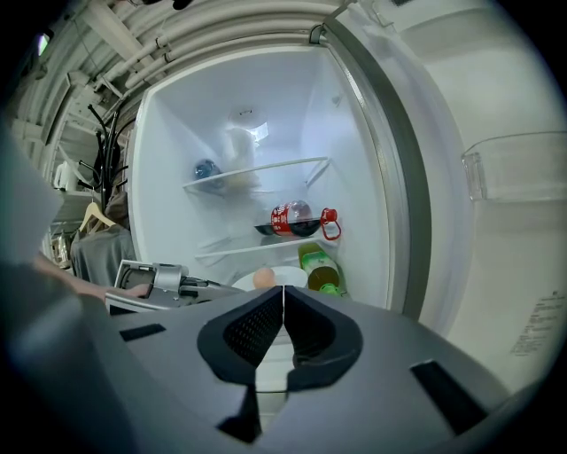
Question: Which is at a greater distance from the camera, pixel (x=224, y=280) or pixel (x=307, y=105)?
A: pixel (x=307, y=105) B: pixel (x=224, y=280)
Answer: B

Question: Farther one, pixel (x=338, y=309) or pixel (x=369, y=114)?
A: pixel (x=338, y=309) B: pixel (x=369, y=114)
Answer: B

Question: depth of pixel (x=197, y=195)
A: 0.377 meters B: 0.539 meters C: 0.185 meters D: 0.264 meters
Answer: A

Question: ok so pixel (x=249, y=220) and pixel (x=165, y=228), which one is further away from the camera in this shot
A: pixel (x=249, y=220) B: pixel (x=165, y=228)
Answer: A

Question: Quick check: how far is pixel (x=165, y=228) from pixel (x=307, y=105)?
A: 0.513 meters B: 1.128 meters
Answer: A

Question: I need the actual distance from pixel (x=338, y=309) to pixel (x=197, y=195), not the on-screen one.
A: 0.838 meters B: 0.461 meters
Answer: B

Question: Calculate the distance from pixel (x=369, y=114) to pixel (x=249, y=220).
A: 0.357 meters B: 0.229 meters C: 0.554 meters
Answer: C

